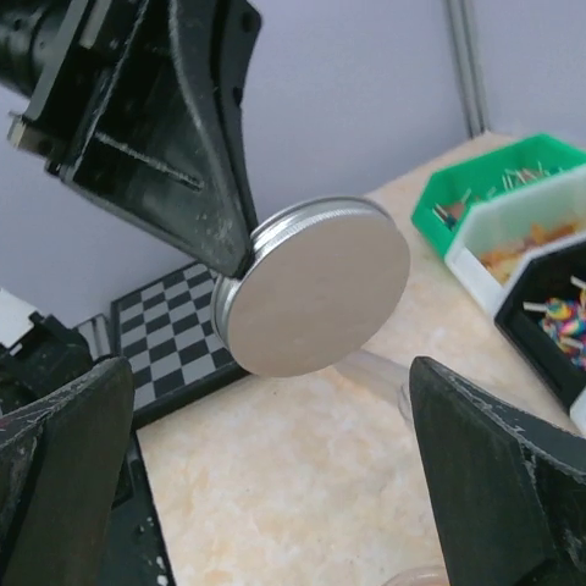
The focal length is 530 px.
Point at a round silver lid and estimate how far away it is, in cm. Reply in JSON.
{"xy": [313, 299], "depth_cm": 20.1}
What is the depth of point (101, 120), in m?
0.197
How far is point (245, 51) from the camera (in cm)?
22.1
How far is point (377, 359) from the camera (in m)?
0.525
